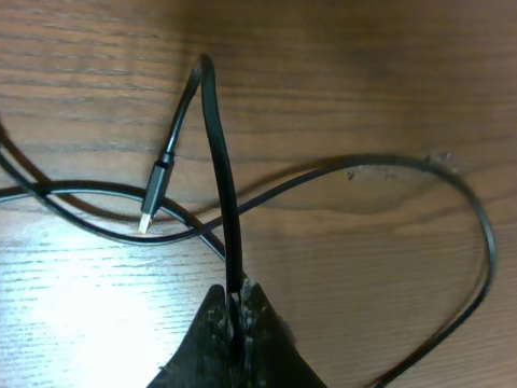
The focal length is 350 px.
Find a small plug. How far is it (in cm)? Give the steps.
Pixel: (161, 172)
Opposite edges: (142, 233), (166, 153)
Apparent span = sqrt((166 - 142)**2 + (233 - 153)**2) = 84 px
Physical span ~ 4.7 cm
Depth = focal length * physical span / apparent span = 350 * 4.7 / 84 = 19.6 cm
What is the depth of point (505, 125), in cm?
23.1
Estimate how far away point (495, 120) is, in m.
0.229
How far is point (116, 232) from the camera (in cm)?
19.4
